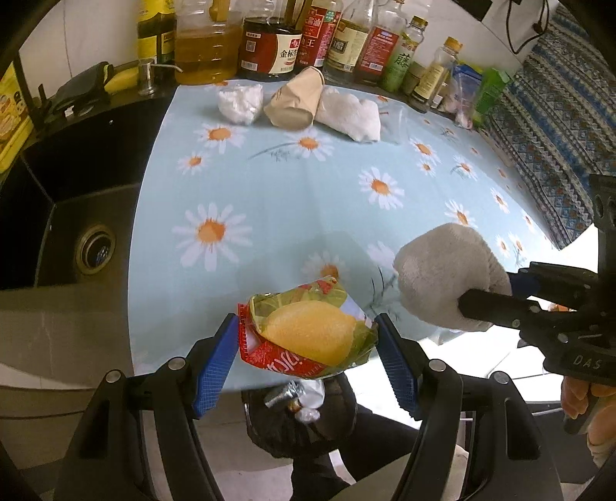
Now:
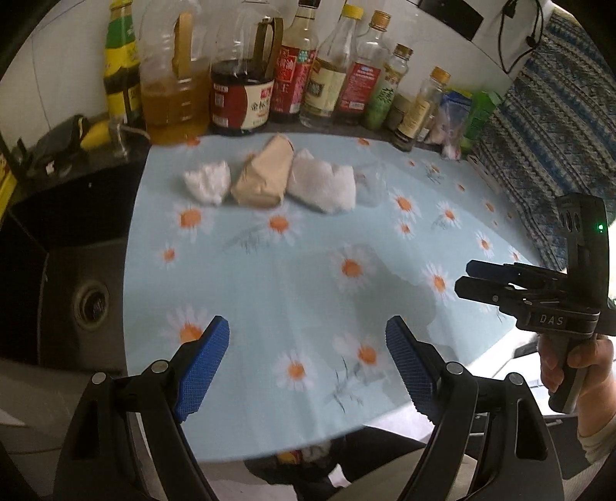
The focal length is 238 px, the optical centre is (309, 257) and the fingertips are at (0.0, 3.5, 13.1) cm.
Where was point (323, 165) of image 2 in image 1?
[351, 97]
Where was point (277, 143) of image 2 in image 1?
[308, 74]
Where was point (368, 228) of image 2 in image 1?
[393, 159]
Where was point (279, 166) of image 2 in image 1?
[310, 93]
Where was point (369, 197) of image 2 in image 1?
[392, 137]
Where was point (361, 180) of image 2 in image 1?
[384, 123]
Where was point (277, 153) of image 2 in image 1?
[309, 82]
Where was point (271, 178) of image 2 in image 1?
[304, 99]
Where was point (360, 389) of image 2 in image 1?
[397, 303]
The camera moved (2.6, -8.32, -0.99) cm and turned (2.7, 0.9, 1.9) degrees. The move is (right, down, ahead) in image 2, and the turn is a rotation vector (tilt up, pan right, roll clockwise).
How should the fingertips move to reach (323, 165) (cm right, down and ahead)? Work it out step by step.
Same point in image 1: (351, 97)
Lens distortion: too large to triangulate
Depth by eye ≈ 26.9 cm
Right of the camera ≈ 1.8 cm
Down from the camera ≈ -10.9 cm
Offset = (right, down, depth) - fingertips = (1.8, -10.9, 26.9) - (0.0, 3.5, 13.1) = (1.8, -14.4, 13.8) cm
Is that point where the fingertips would close? no
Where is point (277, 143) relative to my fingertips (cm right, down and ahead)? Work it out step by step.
Same point in image 1: (308, 74)
Lens distortion: too large to triangulate
Depth by eye ≈ 24.8 cm
Right of the camera ≈ -3.7 cm
Down from the camera ≈ -13.0 cm
Offset = (right, down, depth) - fingertips = (-3.7, -13.0, 24.8) - (0.0, 3.5, 13.1) = (-3.7, -16.5, 11.7) cm
Is that point where the fingertips would close? no
